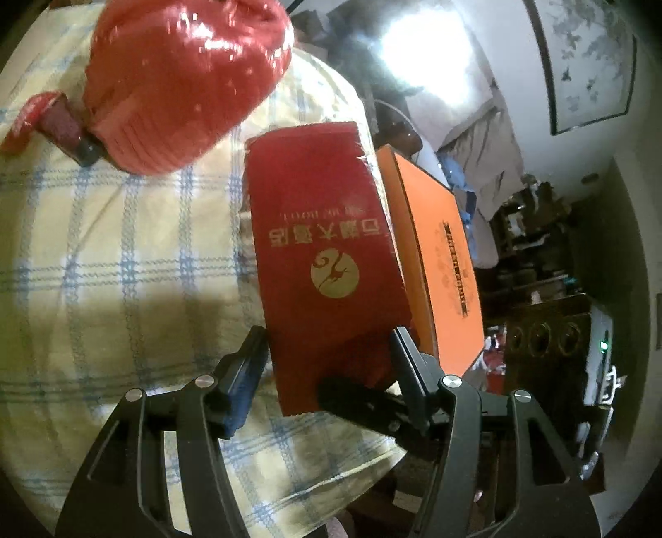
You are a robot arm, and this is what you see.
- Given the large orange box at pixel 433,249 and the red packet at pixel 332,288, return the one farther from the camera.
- The large orange box
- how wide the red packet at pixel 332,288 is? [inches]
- 2.7 in
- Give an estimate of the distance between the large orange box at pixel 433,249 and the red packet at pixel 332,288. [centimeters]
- 19.0 cm
